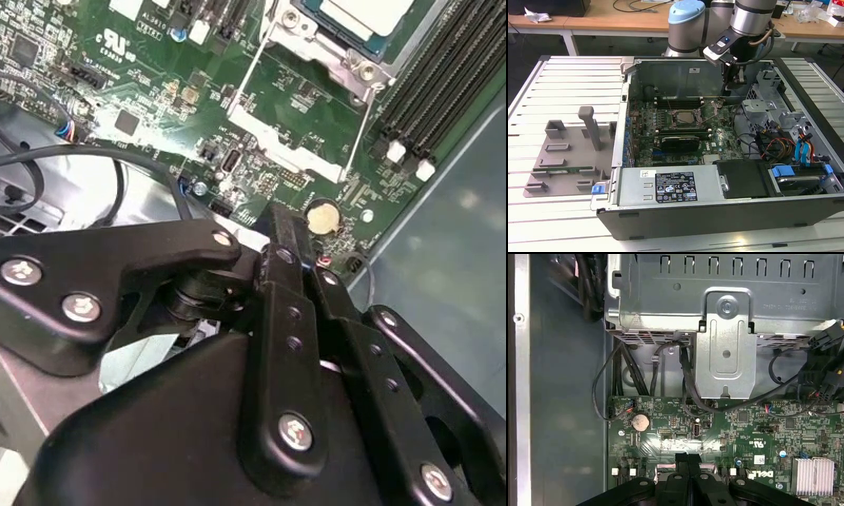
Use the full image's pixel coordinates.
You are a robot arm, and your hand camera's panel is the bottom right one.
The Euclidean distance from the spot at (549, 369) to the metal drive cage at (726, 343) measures 12.7 centimeters.
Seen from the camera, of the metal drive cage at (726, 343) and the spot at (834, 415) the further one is the spot at (834, 415).
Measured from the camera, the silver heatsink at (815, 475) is 25.0 centimeters away.
